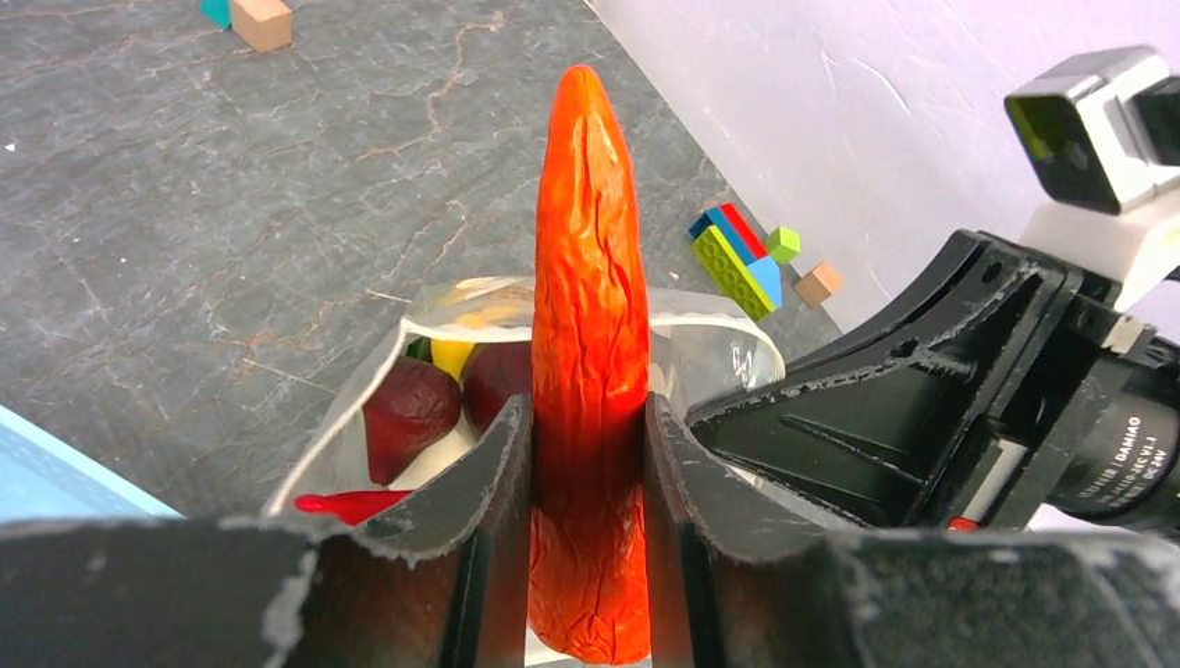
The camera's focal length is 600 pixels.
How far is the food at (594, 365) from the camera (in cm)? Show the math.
Actual span ≈ 2.4 cm
Edges: (533, 366), (648, 365)
Apparent span = √((648 − 533)² + (366 − 365)²) = 115 px
Depth = focal length × actual span / apparent span = 600 × 2.4 / 115 = 12.5 cm
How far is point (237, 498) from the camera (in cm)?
32.6
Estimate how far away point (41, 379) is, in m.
0.313
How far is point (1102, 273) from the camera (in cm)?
17.3
